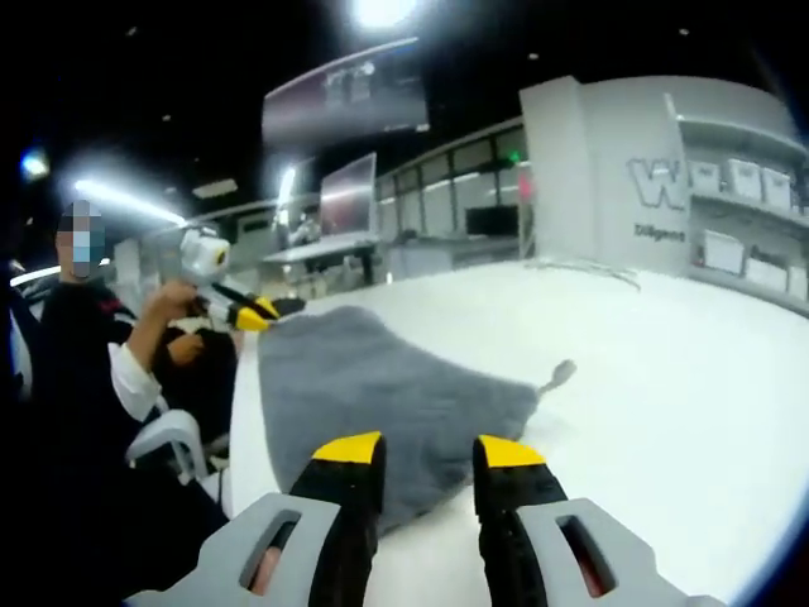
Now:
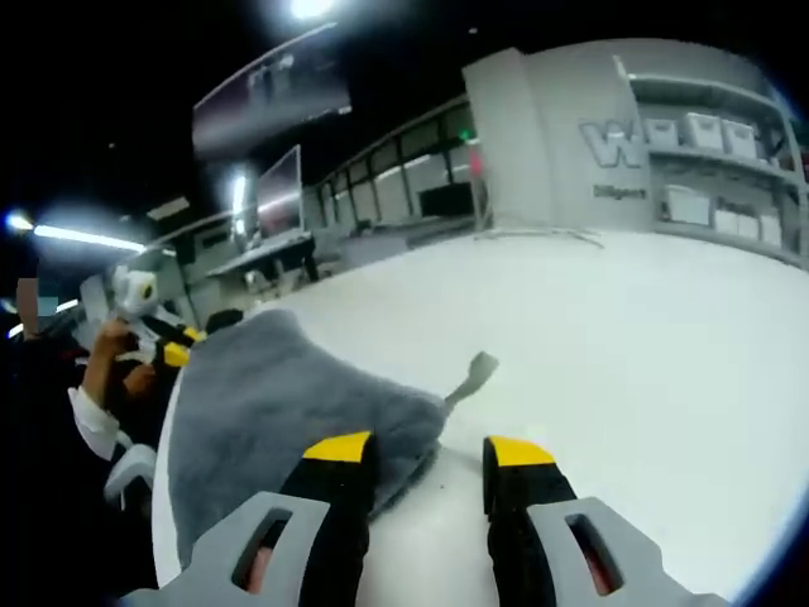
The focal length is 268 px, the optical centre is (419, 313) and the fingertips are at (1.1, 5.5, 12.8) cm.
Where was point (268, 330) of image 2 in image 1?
[355, 324]
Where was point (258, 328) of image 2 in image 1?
[342, 320]
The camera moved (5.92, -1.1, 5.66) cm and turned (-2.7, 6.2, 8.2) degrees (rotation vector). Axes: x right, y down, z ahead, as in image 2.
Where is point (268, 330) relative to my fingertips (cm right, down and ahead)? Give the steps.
Match in image 1: (355, 324)
Lens distortion: too large to triangulate
Estimated depth ≈ 27.6 cm
Right of the camera ≈ -17.5 cm
Down from the camera ≈ 2.0 cm
Offset = (right, down, depth) - fingertips = (-17.5, 2.0, 27.6) - (1.1, 5.5, 12.8) = (-18.6, -3.5, 14.8) cm
If I closed now, would that point be between the fingertips? no
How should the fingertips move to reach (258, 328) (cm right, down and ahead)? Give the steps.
Match in image 1: (342, 320)
Lens distortion: too large to triangulate
Estimated depth ≈ 28.6 cm
Right of the camera ≈ -19.7 cm
Down from the camera ≈ 1.8 cm
Offset = (right, down, depth) - fingertips = (-19.7, 1.8, 28.6) - (1.1, 5.5, 12.8) = (-20.8, -3.7, 15.8) cm
If I closed now, would that point be between the fingertips? no
